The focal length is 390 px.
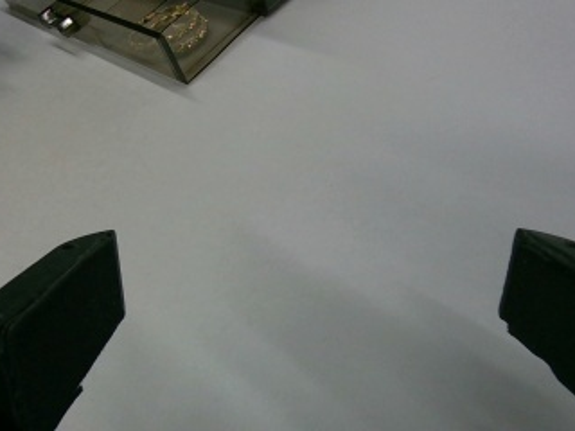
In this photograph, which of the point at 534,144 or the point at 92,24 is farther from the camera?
the point at 92,24

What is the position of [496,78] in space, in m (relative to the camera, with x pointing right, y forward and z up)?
(0.093, 0.176, 0.061)

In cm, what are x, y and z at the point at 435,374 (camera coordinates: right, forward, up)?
(4.3, 11.5, -4.6)

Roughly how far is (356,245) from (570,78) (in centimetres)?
12.1

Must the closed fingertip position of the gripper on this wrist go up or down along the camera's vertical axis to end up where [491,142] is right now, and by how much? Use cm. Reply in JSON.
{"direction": "up", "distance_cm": 3.5}

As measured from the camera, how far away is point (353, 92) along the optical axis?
7.34 inches

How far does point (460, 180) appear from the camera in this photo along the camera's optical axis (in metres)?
0.150

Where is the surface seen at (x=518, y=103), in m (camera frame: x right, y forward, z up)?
(0.097, 0.166, 0.047)

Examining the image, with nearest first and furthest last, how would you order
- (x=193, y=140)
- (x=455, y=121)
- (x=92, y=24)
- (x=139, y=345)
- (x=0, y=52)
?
(x=139, y=345) < (x=455, y=121) < (x=193, y=140) < (x=92, y=24) < (x=0, y=52)

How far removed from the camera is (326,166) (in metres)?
0.164

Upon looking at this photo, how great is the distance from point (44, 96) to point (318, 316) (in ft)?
0.707

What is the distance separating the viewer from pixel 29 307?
59 mm

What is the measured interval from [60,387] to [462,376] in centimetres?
10.3

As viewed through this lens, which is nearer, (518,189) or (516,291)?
(516,291)

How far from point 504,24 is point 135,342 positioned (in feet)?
0.724

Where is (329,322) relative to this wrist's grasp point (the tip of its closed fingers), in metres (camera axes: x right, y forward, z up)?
(0.009, 0.016, -0.028)

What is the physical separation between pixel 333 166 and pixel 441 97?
0.060 m

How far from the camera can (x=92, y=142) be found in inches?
7.82

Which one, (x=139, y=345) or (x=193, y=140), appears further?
(x=193, y=140)

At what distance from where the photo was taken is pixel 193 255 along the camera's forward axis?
15.1 cm

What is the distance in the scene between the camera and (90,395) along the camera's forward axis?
0.416ft

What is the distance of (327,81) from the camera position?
194 mm

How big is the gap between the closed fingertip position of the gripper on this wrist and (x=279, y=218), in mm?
42

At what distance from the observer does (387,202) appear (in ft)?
0.492

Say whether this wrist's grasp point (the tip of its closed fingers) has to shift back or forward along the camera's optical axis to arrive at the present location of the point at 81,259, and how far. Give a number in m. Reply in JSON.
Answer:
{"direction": "back", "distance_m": 0.039}

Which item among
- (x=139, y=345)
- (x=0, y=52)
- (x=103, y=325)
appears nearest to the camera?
(x=103, y=325)
